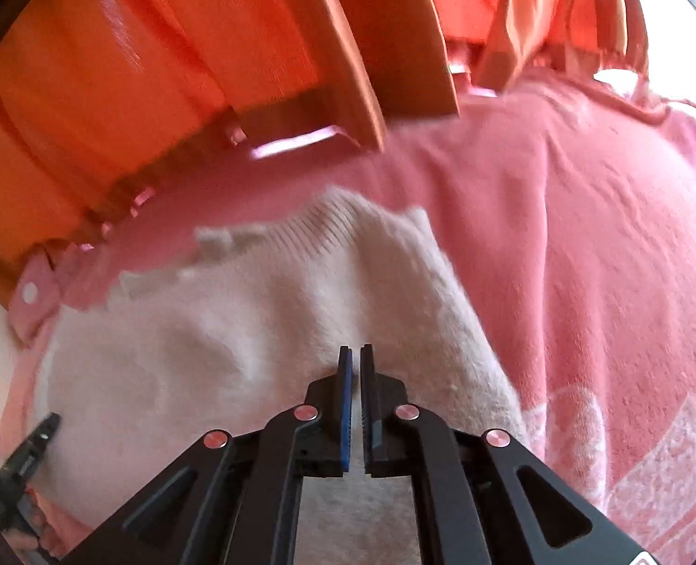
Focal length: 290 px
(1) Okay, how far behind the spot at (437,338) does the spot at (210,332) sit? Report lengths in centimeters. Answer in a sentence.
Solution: It's 4.4 cm farther away.
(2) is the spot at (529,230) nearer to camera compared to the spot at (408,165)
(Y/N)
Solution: Y
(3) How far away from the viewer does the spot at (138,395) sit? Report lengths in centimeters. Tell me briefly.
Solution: 16.4 cm.
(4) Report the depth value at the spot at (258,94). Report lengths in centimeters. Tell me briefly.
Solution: Approximately 31.3 cm.
